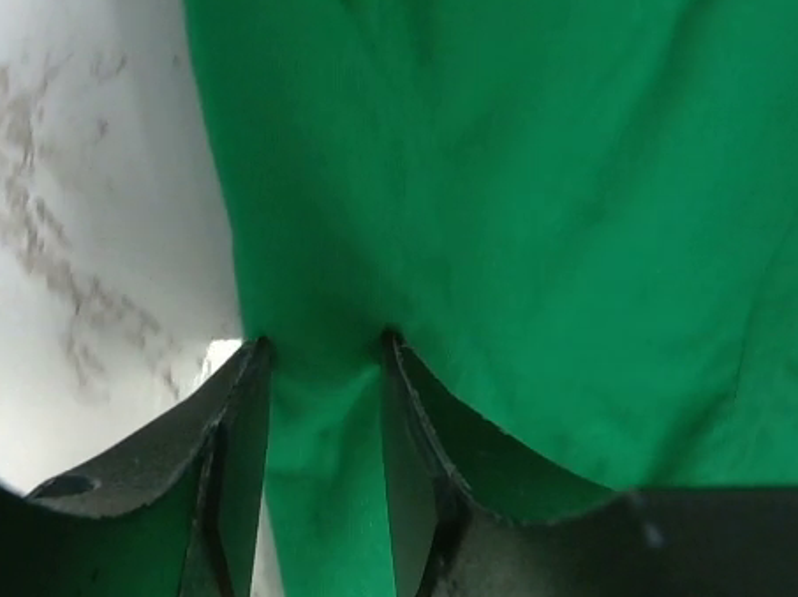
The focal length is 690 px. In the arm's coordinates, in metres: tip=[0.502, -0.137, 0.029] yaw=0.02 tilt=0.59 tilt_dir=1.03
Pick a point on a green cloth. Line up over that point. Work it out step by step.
Green cloth: pixel (543, 97)
Where the gripper would land: (307, 336)
Error right in the picture ≈ 0.057 m
Error up in the picture ≈ 0.050 m
Picture right, in the arm's axes = (cos(yaw), sin(yaw)) = (cos(0.02), sin(0.02)) = (1.000, 0.020)
Picture up, in the arm's axes = (-sin(yaw), cos(yaw)) = (-0.020, 1.000)
Move = error right × picture right + error up × picture up = 0.057 × (1.000, 0.020) + 0.050 × (-0.020, 1.000) = (0.056, 0.051) m
Goal = tip + move = (0.502, -0.137) + (0.056, 0.051) = (0.558, -0.086) m
Length of the move = √(0.056² + 0.051²) = 0.076 m
Lined up already (within 0.02 m)? 0.076 ≥ 0.02, so no
